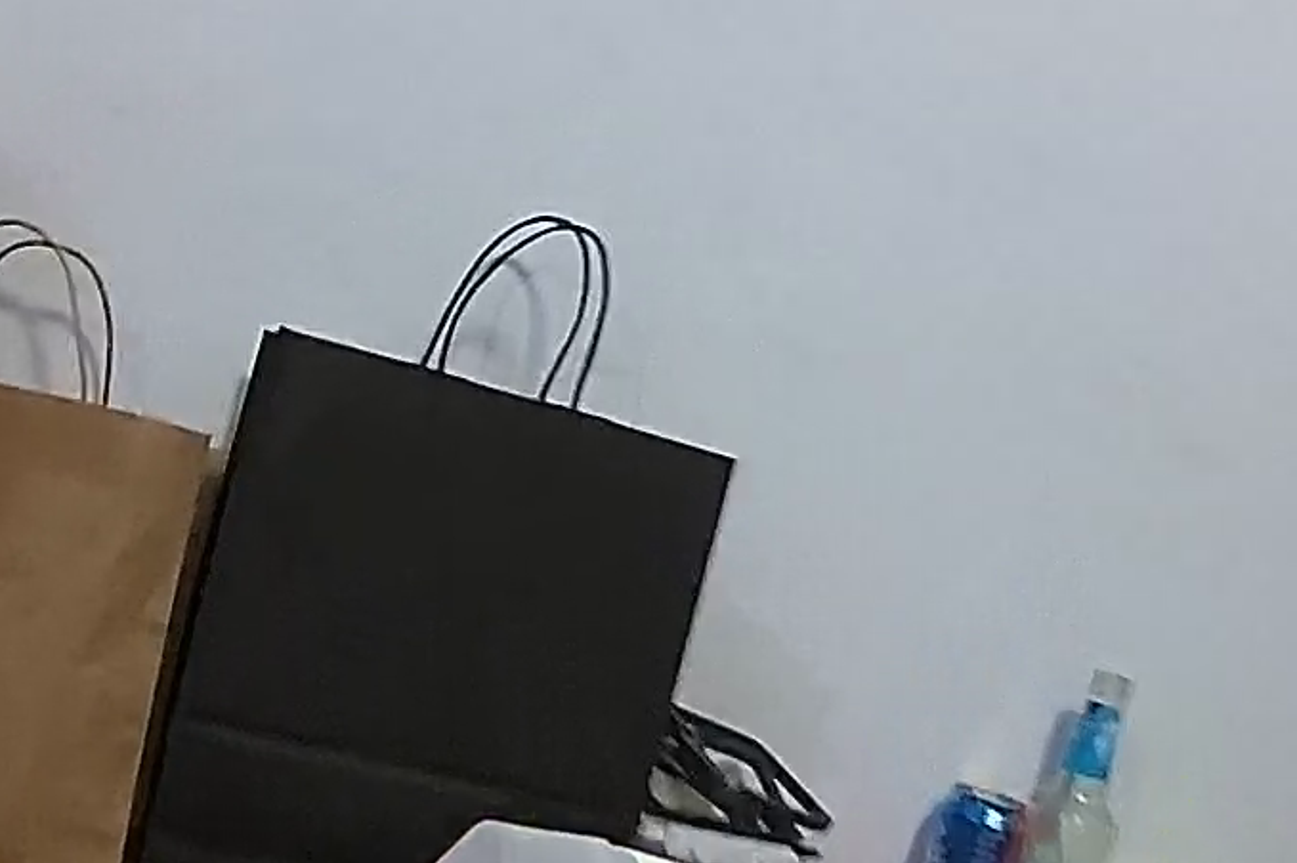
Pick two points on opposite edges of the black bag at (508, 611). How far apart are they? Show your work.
Actual size ≈ 25.5 cm
Edge pixels: (208, 533), (681, 657)
Apparent size = √((681 − 208)² + (657 − 533)²) = 489 px
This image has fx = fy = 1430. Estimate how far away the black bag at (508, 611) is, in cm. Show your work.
Distance = focal length × actual size ÷ apparent size = 1430 × 25.5 ÷ 489 = 74.6 cm
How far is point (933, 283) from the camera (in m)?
0.892
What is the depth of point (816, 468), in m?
0.891
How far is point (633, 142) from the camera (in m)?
0.824
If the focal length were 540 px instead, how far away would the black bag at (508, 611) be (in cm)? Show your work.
Distance = focal length × actual size ÷ apparent size = 540 × 25.5 ÷ 489 = 28.2 cm
